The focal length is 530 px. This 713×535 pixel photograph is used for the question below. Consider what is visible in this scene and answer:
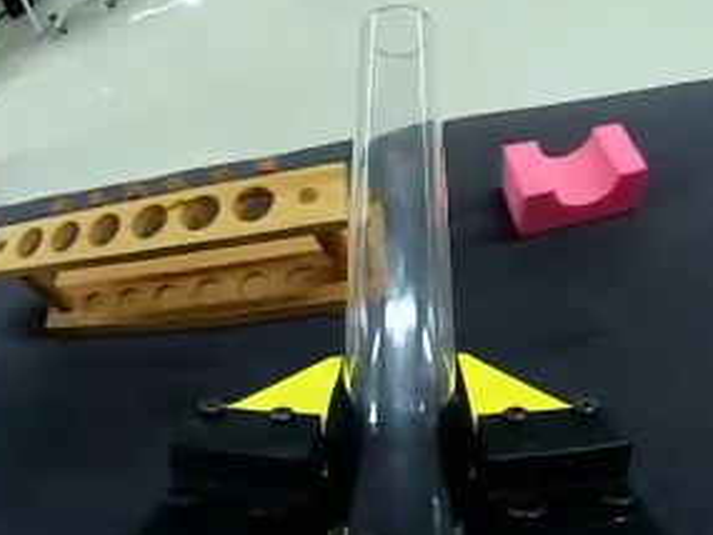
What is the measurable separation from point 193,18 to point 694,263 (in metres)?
2.419

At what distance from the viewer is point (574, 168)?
297 millimetres

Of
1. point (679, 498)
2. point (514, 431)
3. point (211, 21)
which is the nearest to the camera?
point (514, 431)

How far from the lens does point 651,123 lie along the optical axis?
332 millimetres

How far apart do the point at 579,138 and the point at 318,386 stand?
0.303 m

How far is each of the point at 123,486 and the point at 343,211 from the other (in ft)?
0.674

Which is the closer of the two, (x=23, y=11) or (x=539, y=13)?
(x=539, y=13)

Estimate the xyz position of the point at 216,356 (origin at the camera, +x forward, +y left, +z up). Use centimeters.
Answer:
(30.5, 8.3, -5.4)

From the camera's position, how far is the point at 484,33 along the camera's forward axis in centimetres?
171.7

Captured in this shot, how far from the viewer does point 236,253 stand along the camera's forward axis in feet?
1.051

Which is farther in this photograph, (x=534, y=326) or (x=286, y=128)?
(x=286, y=128)

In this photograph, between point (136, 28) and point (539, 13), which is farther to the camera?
point (136, 28)

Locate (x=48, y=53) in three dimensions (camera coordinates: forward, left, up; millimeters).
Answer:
(2385, 1736, 1071)

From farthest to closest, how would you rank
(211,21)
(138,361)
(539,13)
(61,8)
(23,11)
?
(23,11)
(61,8)
(211,21)
(539,13)
(138,361)

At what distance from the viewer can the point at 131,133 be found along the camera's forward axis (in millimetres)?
1784

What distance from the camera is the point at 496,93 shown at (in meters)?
1.542

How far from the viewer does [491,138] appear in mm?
354

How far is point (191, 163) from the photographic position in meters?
1.625

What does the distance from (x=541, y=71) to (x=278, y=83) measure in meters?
0.905

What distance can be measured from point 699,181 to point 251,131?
4.977 ft

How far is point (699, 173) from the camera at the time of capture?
30.0 centimetres

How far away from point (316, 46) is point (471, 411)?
1956 mm

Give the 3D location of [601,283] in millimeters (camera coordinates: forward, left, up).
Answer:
(278, -138, -13)
